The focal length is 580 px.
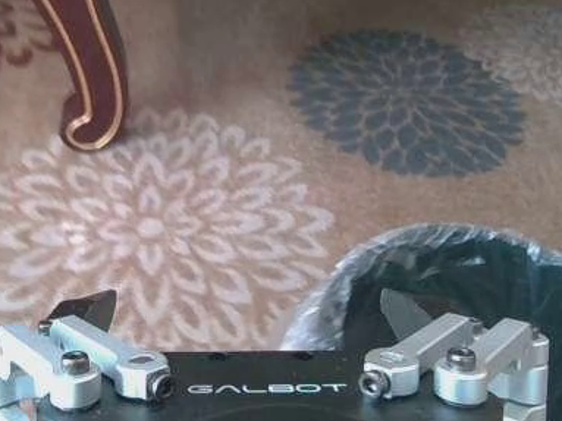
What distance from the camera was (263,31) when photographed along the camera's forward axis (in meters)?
1.00

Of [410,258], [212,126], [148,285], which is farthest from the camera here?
[212,126]

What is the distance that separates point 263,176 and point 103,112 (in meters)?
0.23

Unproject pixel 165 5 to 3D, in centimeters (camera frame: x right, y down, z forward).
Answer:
(-21.2, -37.7, 102.4)

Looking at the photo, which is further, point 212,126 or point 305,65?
point 305,65

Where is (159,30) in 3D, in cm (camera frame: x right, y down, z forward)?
(-21.2, -31.4, 97.3)

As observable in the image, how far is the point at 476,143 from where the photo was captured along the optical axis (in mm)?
877

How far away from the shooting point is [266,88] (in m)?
0.90

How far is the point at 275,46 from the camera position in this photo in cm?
97.9

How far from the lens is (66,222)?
68.8cm

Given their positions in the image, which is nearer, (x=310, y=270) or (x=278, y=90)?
(x=310, y=270)

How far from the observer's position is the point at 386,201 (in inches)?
30.70

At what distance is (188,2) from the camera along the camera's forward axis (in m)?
1.04

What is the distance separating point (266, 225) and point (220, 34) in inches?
16.61

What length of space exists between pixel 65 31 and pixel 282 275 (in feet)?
1.23

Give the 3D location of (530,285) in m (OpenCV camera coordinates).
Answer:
(0.171, 0.051, 0.423)

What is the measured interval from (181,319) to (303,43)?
56.7 cm

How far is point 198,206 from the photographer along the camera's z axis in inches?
28.80

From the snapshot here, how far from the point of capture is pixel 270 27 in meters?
1.01

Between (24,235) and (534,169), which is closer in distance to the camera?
(24,235)

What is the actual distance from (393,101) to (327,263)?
13.32 inches

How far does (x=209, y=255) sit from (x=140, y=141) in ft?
0.70

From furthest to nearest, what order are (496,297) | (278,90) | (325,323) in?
(278,90)
(496,297)
(325,323)
